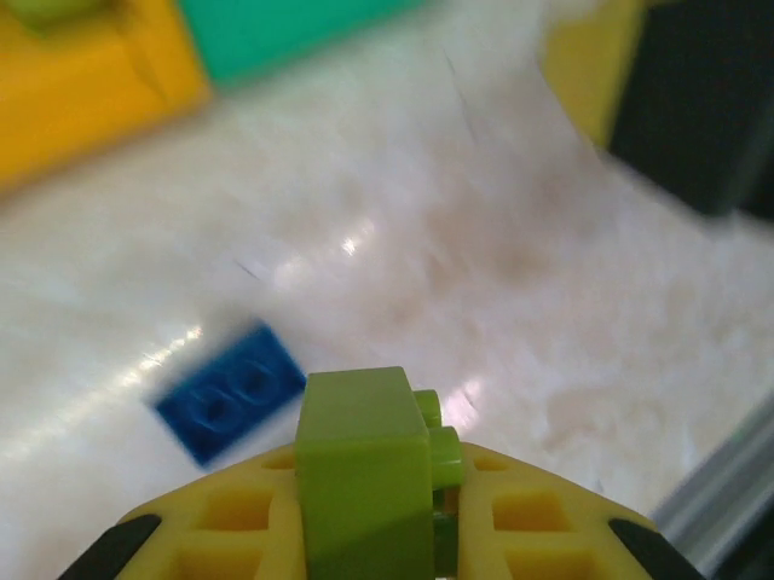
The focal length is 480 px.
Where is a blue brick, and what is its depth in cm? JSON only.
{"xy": [230, 394], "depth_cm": 16.8}
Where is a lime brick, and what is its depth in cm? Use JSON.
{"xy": [363, 467], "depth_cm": 6.0}
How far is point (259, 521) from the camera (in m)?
0.07
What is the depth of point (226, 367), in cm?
16.9
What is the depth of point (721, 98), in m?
0.10
